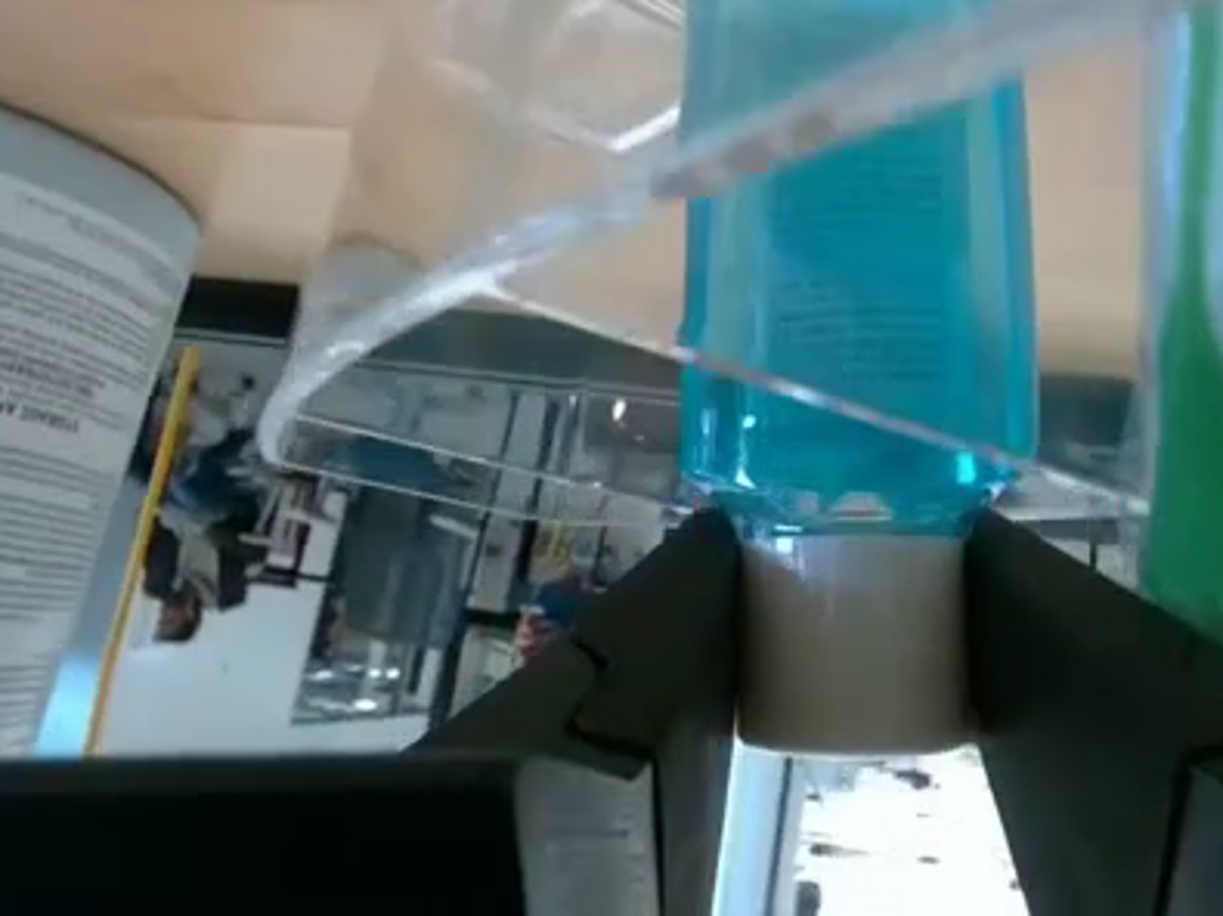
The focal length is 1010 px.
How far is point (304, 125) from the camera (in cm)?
22.1
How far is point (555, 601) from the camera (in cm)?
304.5
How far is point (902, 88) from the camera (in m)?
0.096
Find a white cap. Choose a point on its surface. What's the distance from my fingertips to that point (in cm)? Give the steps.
Where the fingertips would meet: at (844, 544), depth ≈ 11.0 cm
White cap: at (856, 694), depth ≈ 8.8 cm
Forward = object depth - fingertip depth = 8.8 - 11.0 = -2.2 cm
Right of the fingertips ≈ -0.1 cm
Down from the fingertips ≈ 0.9 cm
Distance = √(forward² + right² + down²) = √((-2.2)² + (-0.1)² + 0.9²) = 2.4 cm
